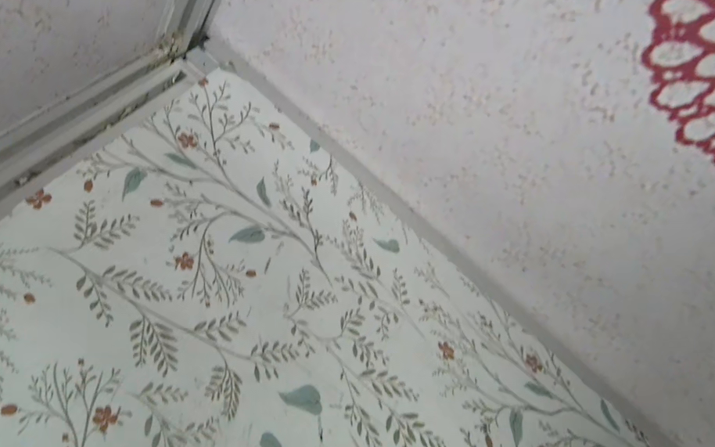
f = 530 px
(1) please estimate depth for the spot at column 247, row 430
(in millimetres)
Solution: I'd say 317 mm.
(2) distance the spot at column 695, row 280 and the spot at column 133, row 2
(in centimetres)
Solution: ~51.0 cm
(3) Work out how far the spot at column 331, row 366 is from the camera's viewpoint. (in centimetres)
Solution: The depth is 37.8 cm.
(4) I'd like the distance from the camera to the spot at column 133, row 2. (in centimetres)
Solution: Its depth is about 42.1 cm.
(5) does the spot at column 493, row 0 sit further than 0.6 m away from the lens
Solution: No.
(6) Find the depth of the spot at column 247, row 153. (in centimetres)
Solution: I'd estimate 44.0 cm.
